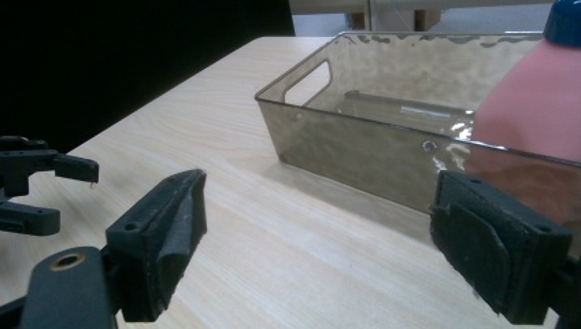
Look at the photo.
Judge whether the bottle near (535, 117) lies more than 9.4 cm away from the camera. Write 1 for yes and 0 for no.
1
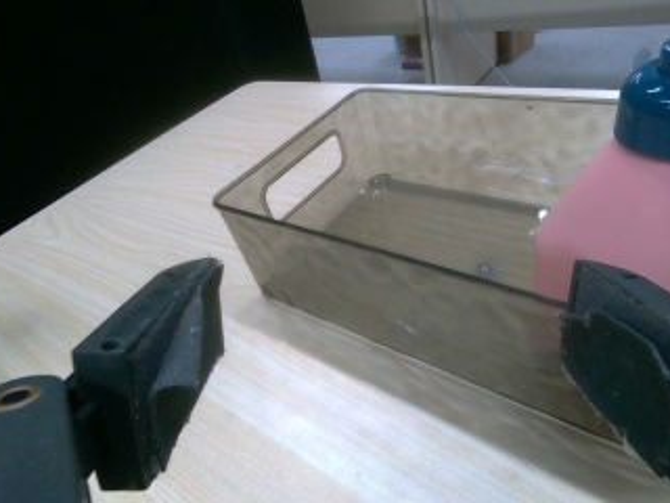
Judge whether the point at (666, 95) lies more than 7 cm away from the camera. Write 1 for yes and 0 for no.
1
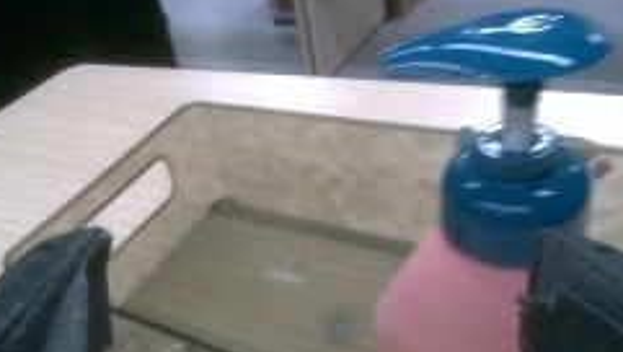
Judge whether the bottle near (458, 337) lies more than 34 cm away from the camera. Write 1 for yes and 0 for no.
0
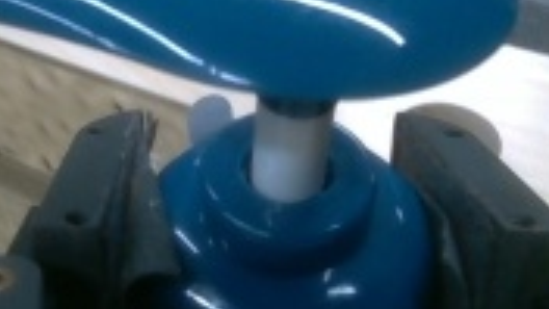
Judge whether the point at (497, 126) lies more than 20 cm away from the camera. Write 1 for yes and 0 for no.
1
